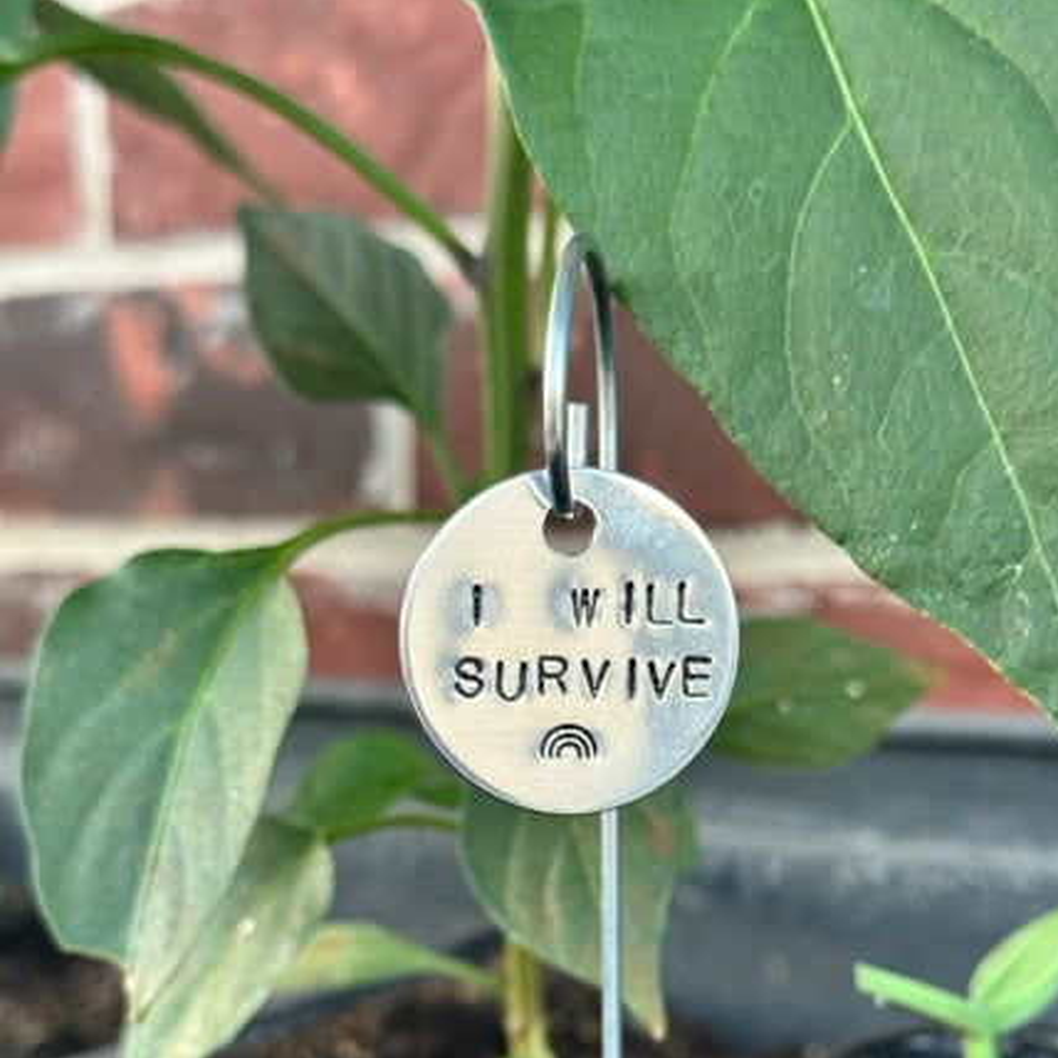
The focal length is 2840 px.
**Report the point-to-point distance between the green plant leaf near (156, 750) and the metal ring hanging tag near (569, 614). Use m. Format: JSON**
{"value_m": 0.074}

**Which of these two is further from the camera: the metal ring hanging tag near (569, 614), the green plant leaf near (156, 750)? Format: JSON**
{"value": "green plant leaf"}

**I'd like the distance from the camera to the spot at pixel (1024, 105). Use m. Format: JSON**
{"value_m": 0.269}

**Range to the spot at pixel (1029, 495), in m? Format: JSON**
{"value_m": 0.266}

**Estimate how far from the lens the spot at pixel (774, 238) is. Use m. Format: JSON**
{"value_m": 0.267}

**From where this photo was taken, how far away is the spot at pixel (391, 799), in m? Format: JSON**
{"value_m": 0.371}

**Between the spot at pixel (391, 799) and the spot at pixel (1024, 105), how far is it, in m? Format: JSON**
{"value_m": 0.139}

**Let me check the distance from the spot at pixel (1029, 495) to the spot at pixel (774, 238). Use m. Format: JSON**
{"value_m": 0.034}

